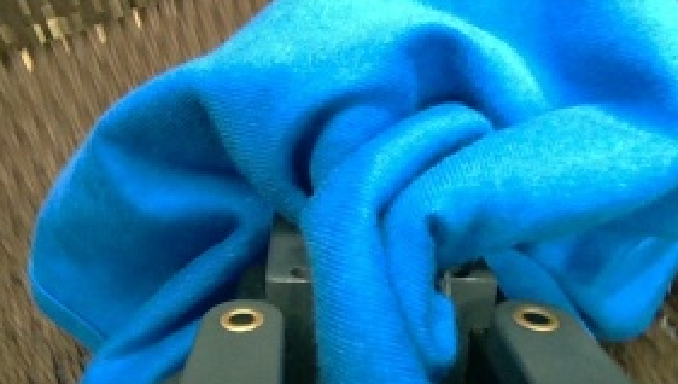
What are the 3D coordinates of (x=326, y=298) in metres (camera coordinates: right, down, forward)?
(-0.002, 0.015, 0.074)

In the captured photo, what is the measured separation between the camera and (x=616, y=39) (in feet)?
0.267

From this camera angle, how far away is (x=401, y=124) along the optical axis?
0.084 meters

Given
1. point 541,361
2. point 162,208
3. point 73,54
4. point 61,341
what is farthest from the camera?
point 73,54

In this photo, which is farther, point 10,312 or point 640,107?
point 10,312

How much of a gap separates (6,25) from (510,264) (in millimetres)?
283

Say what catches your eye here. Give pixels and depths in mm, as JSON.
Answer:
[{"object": "blue cloth", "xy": [418, 172], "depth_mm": 83}]

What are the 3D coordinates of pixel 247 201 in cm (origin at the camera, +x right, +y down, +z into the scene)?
(-1.7, 0.2, 9.6)

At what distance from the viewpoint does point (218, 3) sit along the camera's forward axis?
290 mm

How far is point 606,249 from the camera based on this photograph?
0.318ft

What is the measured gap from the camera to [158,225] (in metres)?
0.094

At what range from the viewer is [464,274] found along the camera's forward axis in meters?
0.083

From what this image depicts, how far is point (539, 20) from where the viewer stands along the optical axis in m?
0.088

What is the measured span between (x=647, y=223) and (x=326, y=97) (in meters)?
0.058

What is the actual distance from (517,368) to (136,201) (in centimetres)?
6.8

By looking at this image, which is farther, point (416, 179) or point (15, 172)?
point (15, 172)

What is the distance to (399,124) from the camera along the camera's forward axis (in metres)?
0.085

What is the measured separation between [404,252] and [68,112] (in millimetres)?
234
